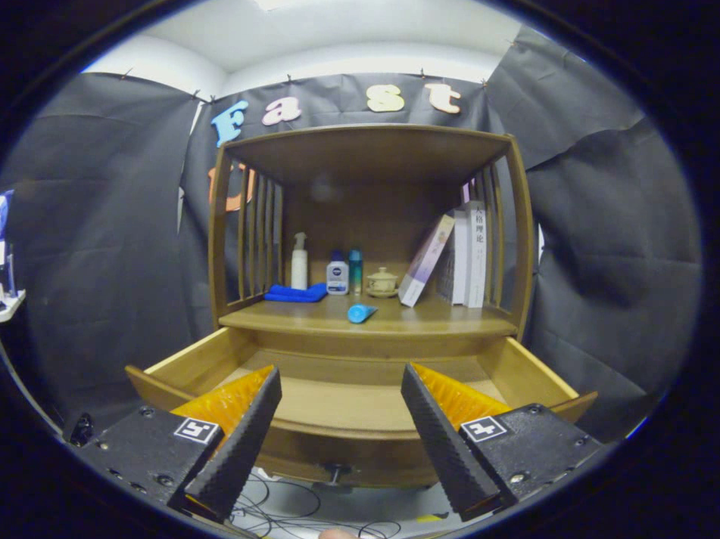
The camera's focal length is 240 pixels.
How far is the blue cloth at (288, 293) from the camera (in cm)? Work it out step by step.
True span: about 14.5 cm
Edges: (264, 295), (326, 292)
Span in the image = sqrt((326 - 264)^2 + (295 - 292)^2) = 62 px
Depth = focal length * true span / span in the image = 240 * 14.5 / 62 = 56.1 cm
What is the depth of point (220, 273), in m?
0.391
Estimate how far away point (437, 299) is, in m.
0.553
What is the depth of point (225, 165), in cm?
37.9
